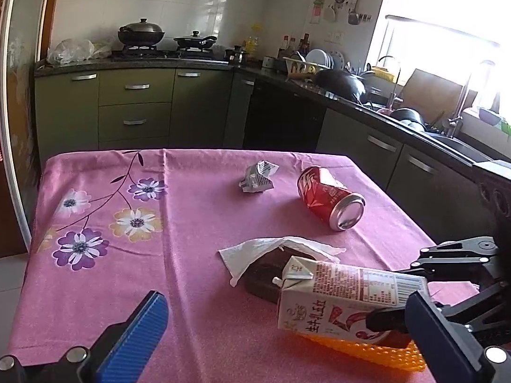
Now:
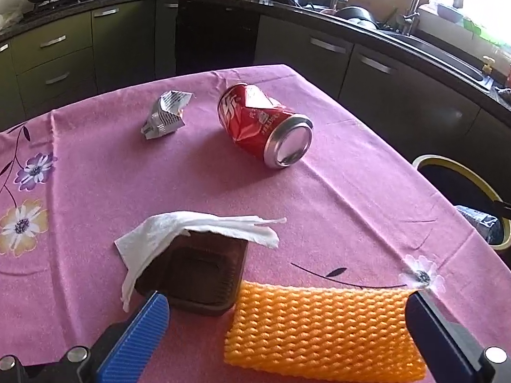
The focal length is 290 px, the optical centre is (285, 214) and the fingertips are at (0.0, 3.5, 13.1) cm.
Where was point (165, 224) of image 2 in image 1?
[268, 240]
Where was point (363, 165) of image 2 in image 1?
[398, 239]
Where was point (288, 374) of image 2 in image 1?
[332, 348]
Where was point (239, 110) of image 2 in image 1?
[316, 185]
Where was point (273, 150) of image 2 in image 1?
[336, 216]
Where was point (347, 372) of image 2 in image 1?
[371, 352]
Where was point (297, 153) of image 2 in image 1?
[351, 221]
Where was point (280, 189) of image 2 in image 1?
[337, 244]
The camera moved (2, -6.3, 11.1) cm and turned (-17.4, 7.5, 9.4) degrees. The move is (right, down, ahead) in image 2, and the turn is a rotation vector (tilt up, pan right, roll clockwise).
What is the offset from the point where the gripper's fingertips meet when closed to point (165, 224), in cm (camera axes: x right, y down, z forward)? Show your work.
In image 1: (268, 240)
Lens distortion: small
Corrected for the turn = (268, 240) rotated by (17.4, -7.5, -9.4) degrees = (226, 157)
Parallax in y = 157 − 224 = -67 px
Pixels from centre = 157 − 214 = -57 px
Depth = (focal length × move down − pixels from centre × move ahead) ÷ parallax = (290 × (-6.3) − (-57) × 11.1) ÷ (-67) = (-1827 − (-632.7)) ÷ (-67) = -1194.3 ÷ (-67) = 17.8 cm
Right of the camera ≈ -7.9 cm
Down from the camera ≈ 0.6 cm
Offset = (right, down, depth) − fingertips = (-7.9, 0.6, 17.8) − (0.0, 3.5, 13.1) = (-7.9, -2.9, 4.7) cm
Between the fingers? no
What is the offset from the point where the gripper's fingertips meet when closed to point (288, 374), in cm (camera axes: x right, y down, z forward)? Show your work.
In image 1: (332, 348)
Lens distortion: large, but it mostly cancels out here
Corrected for the turn = (332, 348) rotated by (17.4, -7.5, -9.4) degrees = (304, 245)
Parallax in y = 245 − 374 = -129 px
Pixels from centre = 245 − 214 = 31 px
Depth = (focal length × move down − pixels from centre × move ahead) ÷ parallax = (290 × (-6.3) − 31 × 11.1) ÷ (-129) = (-1827 − 344.1) ÷ (-129) = -2171.1 ÷ (-129) = 16.8 cm
Right of the camera ≈ 0.2 cm
Down from the camera ≈ 10.4 cm
Offset = (right, down, depth) − fingertips = (0.2, 10.4, 16.8) − (0.0, 3.5, 13.1) = (0.2, 6.9, 3.7) cm
Between the fingers? no
